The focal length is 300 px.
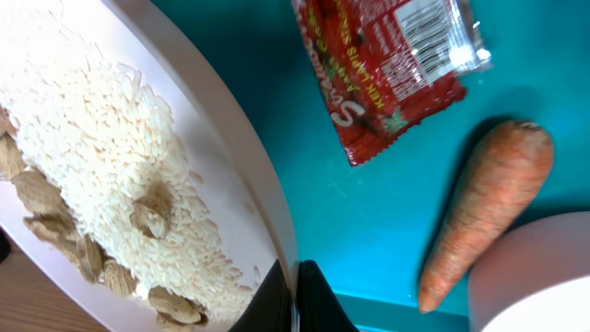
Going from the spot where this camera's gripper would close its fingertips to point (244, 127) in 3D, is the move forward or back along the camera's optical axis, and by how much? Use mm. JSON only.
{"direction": "back", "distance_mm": 20}

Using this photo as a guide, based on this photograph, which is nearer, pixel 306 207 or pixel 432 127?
pixel 432 127

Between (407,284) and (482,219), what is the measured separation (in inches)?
3.25

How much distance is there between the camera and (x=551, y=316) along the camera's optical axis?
12.3 centimetres

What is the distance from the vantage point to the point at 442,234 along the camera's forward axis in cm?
15.5

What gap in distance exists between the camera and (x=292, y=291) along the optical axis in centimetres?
7.6

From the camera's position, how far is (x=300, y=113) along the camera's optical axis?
14.9cm

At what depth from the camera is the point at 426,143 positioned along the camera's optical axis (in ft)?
0.473

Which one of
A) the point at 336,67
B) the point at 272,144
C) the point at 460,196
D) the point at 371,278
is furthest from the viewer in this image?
the point at 371,278

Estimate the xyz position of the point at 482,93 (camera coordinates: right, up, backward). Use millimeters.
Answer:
(81, 32, -129)

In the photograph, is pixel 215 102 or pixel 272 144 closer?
pixel 215 102

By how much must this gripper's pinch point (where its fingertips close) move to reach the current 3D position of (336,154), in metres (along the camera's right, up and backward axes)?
(0.022, 0.040, -0.061)

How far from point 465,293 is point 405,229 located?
2.63 inches

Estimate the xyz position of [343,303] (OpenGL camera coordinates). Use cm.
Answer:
(3.3, -9.5, -20.8)

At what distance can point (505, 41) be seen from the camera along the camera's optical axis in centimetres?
11.8

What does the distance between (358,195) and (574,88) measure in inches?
4.07

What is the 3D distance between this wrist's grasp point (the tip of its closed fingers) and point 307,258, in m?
0.107

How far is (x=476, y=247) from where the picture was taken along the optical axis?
0.465 ft

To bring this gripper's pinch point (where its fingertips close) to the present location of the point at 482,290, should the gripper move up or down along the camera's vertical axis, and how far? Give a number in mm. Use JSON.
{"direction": "down", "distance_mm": 27}

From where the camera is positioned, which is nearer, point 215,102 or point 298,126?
point 215,102

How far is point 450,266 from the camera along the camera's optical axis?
0.154 meters

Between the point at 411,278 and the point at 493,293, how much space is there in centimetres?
5.7

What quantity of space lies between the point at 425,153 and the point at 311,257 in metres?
0.099

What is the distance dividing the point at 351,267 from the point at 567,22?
0.161 meters

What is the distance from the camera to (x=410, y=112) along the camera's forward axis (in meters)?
0.126

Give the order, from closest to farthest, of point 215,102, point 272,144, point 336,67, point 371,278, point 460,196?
point 215,102, point 336,67, point 460,196, point 272,144, point 371,278

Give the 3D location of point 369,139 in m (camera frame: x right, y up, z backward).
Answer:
(0.029, 0.011, -0.121)
